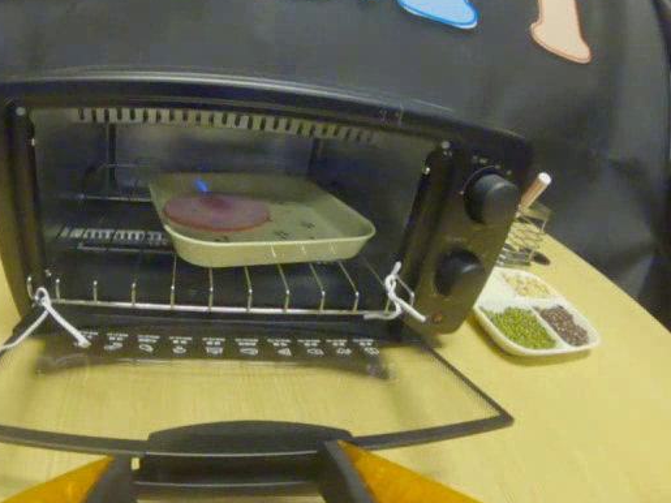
What's the distance to point (554, 193) from the camera position (cm)?
=> 79.2
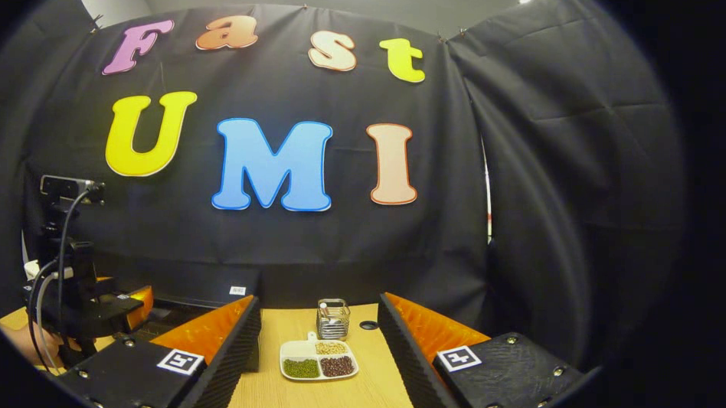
What's the distance to point (439, 45) from the camera position (cm)?
=> 95.7
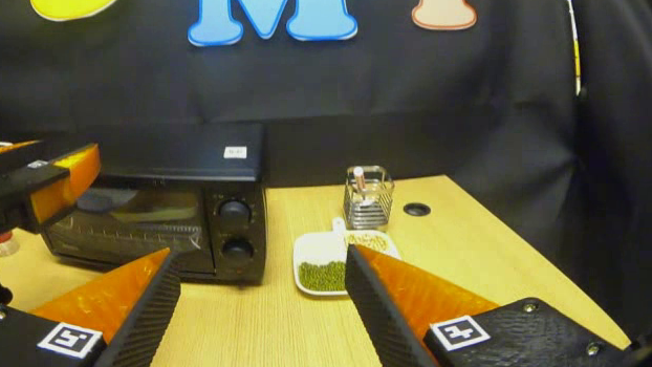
What's the distance to point (313, 270) from the camera position (cm)?
=> 45.7
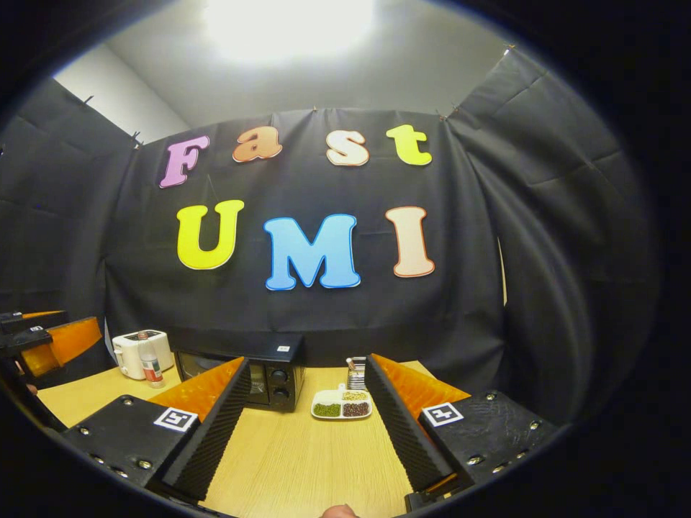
What's the distance to point (390, 337) from the camera position (cm)?
=> 79.2
